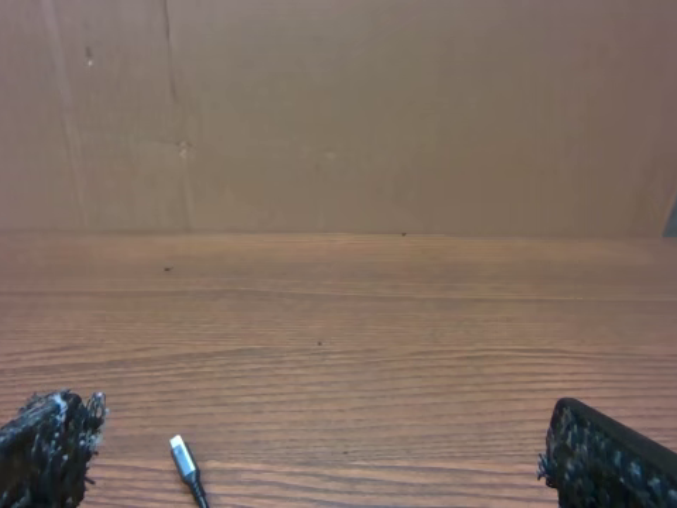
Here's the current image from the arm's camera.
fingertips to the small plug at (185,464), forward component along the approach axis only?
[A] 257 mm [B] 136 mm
[B]

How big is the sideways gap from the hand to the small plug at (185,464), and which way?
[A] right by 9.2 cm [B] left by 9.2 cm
[B]

